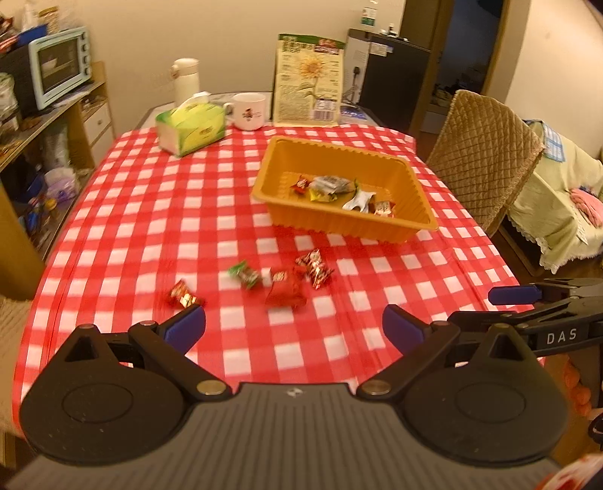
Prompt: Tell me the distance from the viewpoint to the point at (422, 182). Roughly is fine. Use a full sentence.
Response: From the lens, the point at (422, 182) is about 589 millimetres away.

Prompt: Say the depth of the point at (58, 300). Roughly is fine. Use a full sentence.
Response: Looking through the camera, the point at (58, 300) is about 277 millimetres away.

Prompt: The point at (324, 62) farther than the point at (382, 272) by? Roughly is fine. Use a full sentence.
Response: The camera's distance to the point at (324, 62) is greater than its distance to the point at (382, 272) by 274 millimetres.

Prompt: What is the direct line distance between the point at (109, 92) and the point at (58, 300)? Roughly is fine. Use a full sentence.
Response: Between the point at (109, 92) and the point at (58, 300), the distance is 1321 millimetres.

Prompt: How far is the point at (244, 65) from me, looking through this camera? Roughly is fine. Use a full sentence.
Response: The camera sees the point at (244, 65) at a depth of 1169 millimetres.

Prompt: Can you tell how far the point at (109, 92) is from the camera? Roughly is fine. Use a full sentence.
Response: Judging by eye, the point at (109, 92) is 1074 millimetres from the camera.

